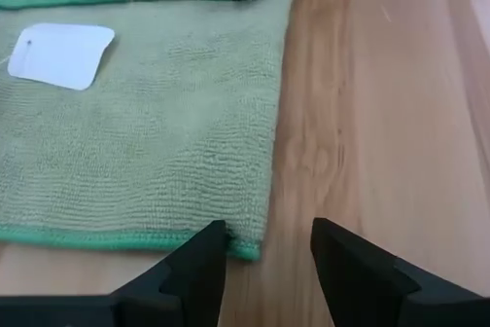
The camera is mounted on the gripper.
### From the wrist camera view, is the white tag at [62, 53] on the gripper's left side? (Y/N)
Y

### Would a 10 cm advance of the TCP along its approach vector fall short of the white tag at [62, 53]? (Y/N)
N

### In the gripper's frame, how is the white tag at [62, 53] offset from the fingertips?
left 9.7 cm, up 6.1 cm and forward 6.9 cm

